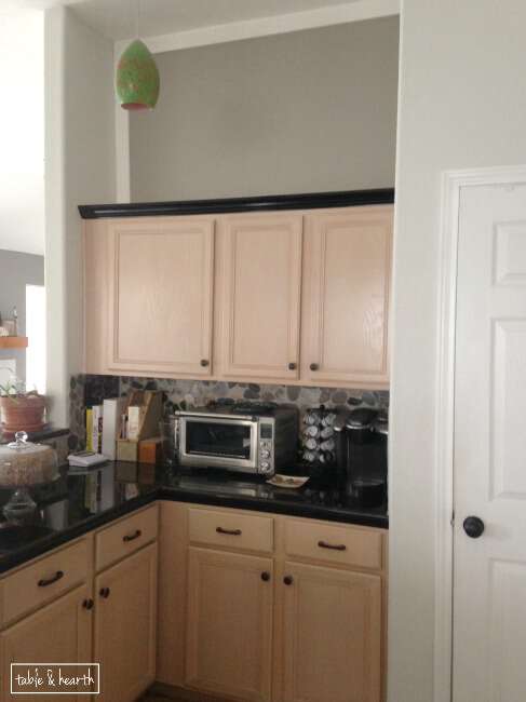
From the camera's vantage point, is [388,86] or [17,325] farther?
[17,325]

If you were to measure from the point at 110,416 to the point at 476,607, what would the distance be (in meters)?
1.82

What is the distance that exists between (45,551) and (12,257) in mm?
6538

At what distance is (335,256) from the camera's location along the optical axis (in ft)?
8.92

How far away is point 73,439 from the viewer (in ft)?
10.3

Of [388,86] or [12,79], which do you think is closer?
[388,86]

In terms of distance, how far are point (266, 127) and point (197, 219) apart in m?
0.62

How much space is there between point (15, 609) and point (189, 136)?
2332mm

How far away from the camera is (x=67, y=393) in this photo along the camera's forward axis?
10.1 ft

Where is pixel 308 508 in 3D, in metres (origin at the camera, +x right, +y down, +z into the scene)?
(0.17, 0.60, 2.46)

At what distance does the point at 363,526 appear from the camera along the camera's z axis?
94.0 inches

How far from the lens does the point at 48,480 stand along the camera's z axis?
2340mm

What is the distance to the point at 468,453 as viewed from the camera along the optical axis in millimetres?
2182

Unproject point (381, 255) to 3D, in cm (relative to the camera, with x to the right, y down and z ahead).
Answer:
(48, -39, 265)

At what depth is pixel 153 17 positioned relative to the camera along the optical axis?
3.11 m

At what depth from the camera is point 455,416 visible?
2.19 meters

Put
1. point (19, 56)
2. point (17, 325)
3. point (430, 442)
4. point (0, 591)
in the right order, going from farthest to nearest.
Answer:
point (17, 325) → point (19, 56) → point (430, 442) → point (0, 591)

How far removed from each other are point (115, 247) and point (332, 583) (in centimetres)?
179

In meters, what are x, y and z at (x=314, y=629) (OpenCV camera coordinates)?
(0.20, 1.06, 2.48)

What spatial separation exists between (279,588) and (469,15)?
2.16 metres

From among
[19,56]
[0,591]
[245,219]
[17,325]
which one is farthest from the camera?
[17,325]

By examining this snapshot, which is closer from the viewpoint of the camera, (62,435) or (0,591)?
(0,591)

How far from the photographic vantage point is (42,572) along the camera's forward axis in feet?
6.66
